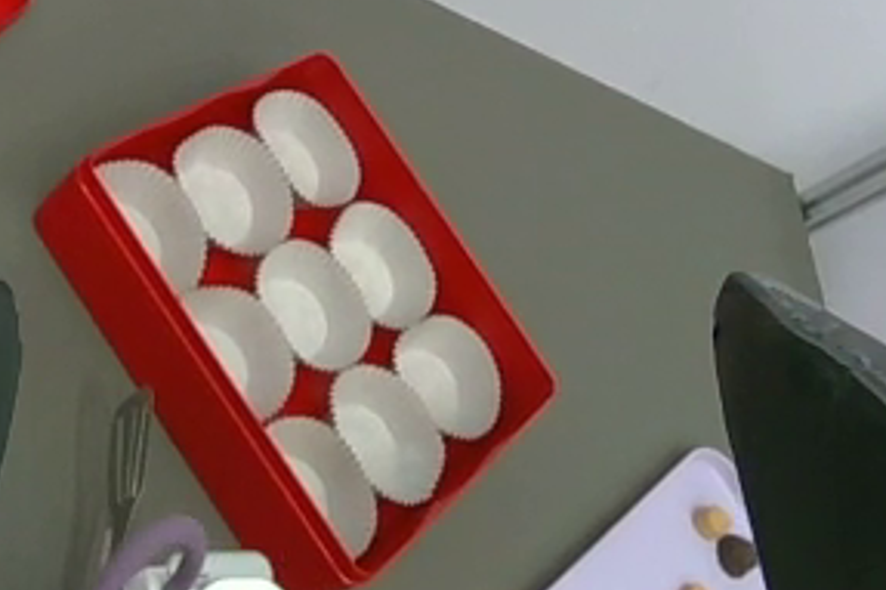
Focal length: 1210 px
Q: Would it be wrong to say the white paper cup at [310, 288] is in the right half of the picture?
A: Yes.
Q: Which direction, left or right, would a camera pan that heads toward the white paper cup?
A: Left.
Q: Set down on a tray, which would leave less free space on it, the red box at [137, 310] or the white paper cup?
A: The red box.
